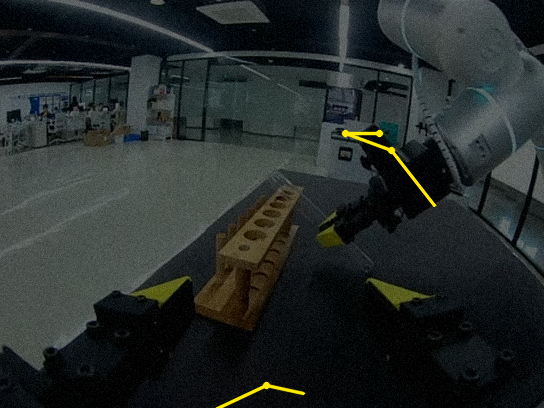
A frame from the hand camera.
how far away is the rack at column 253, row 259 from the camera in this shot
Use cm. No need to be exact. From the viewpoint of this photo, the rack at column 253, row 259 is 21 centimeters away.
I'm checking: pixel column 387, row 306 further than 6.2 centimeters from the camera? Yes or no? Yes.
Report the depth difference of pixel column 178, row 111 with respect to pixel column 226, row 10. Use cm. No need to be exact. From the viewpoint, pixel column 178, row 111 is farther than pixel column 226, row 10 by approximately 293 centimeters.
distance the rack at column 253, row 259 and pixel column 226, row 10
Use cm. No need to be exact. Pixel column 226, row 10 lies at a distance from the rack at column 253, row 259 of about 434 centimeters.
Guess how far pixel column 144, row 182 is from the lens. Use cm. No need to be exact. Looking through the camera, pixel column 144, row 182 is about 332 centimeters away.
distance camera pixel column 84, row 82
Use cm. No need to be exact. Seen from the camera, pixel column 84, row 82 lies at a depth of 536 centimeters.
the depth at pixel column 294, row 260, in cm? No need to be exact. The camera sees pixel column 294, row 260 at a depth of 37 centimeters.
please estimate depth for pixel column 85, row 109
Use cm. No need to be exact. The distance between the lens and pixel column 85, row 109 is 533 centimeters.
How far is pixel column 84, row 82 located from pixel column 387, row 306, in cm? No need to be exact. The Euclidean distance from pixel column 84, row 82 to pixel column 387, row 306 measures 860 centimeters.
